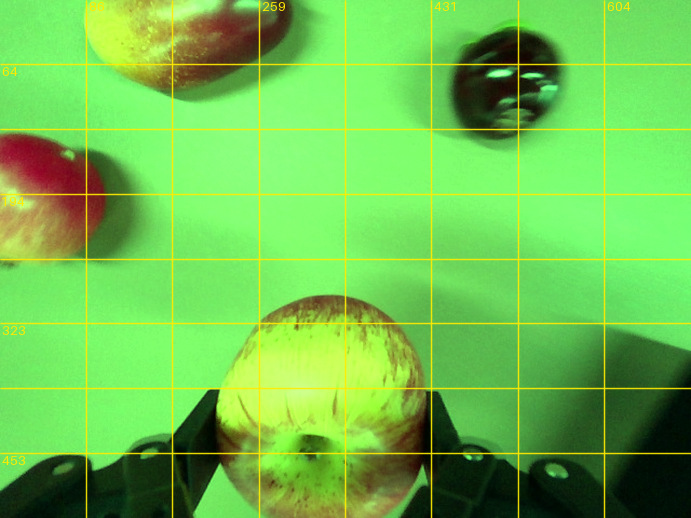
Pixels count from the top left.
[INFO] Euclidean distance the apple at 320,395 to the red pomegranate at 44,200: 21cm
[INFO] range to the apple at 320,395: 12cm
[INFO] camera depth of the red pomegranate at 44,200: 24cm
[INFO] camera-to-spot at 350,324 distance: 13cm
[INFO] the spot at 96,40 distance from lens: 24cm
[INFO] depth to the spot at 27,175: 23cm
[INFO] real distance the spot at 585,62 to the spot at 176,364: 35cm
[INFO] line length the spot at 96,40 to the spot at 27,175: 9cm
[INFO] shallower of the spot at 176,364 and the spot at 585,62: the spot at 585,62
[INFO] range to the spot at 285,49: 27cm
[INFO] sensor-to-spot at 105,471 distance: 11cm
